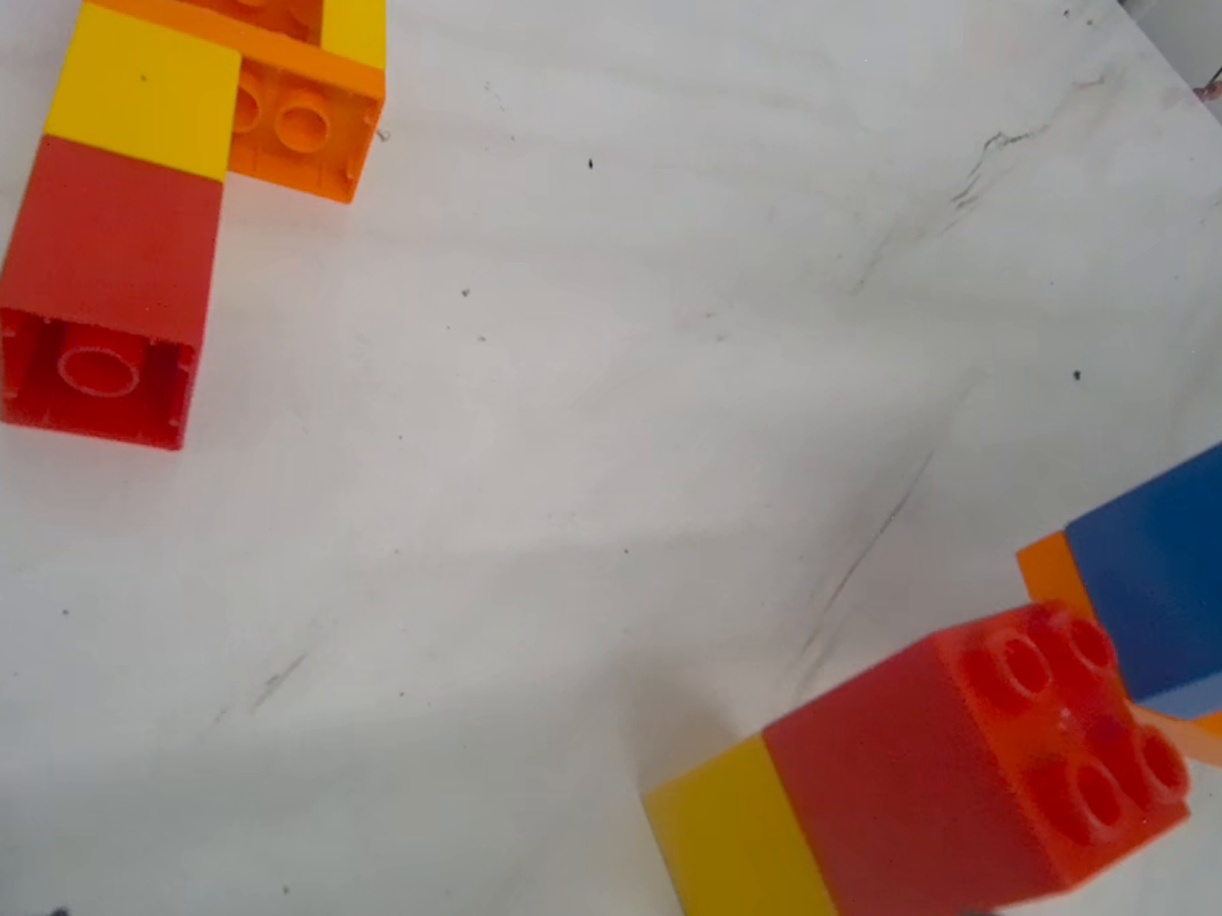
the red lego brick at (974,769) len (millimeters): 48
